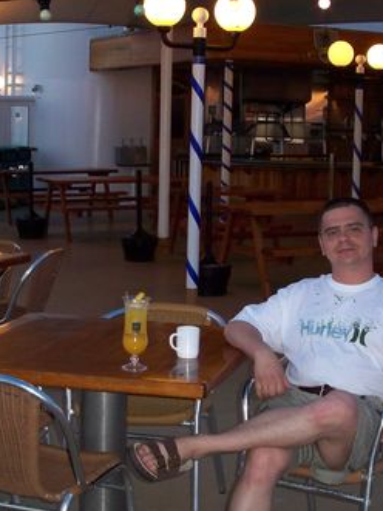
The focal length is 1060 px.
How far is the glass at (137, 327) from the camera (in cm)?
320.9
